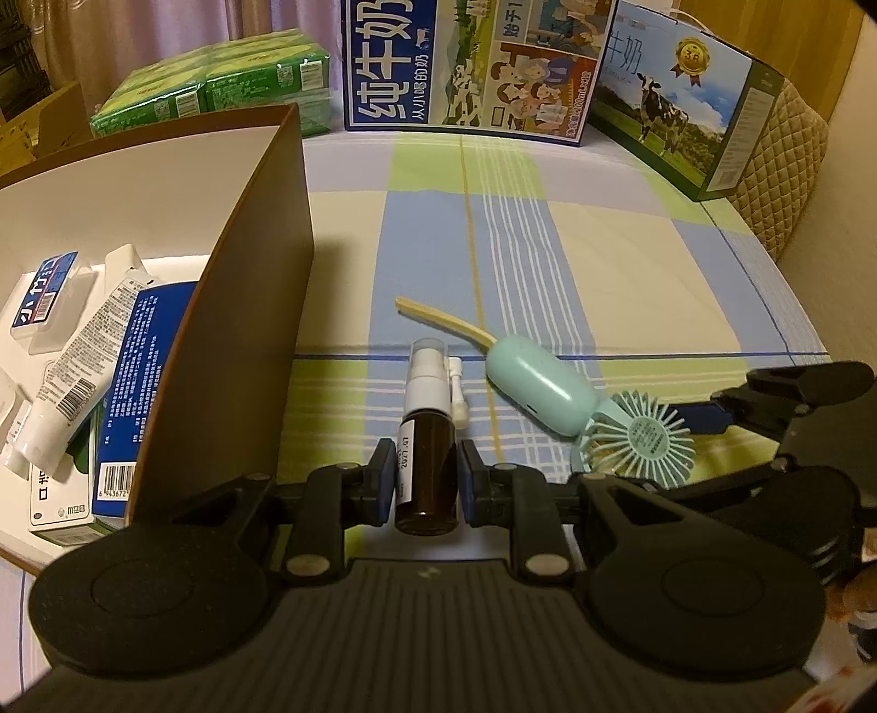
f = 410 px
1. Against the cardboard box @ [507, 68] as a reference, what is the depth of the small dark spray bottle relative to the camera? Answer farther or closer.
Closer
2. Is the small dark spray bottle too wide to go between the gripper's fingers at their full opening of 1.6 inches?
No
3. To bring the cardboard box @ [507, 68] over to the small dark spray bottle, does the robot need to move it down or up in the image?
Down
